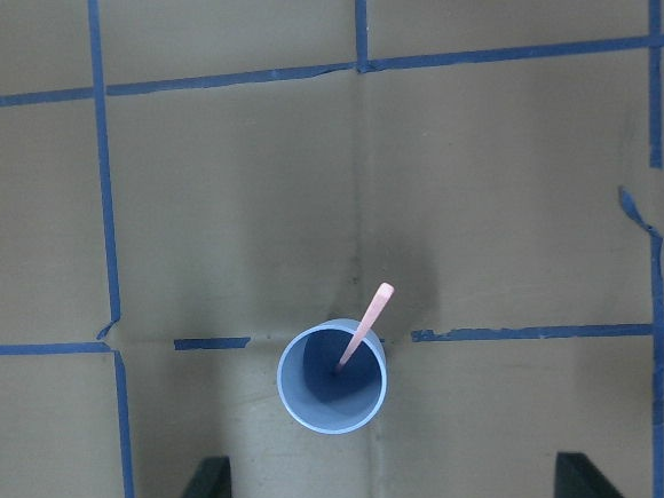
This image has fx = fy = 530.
1. Is the blue cup located at the right of the gripper, in this picture? Write 1 for yes and 0 for no.
0
2. Tell me the along-axis distance from the gripper's tips to the blue cup. A rough figure will do. Answer in a sentence.
Only counting the approach direction, the blue cup is forward of the fingertip plane by 27 centimetres.
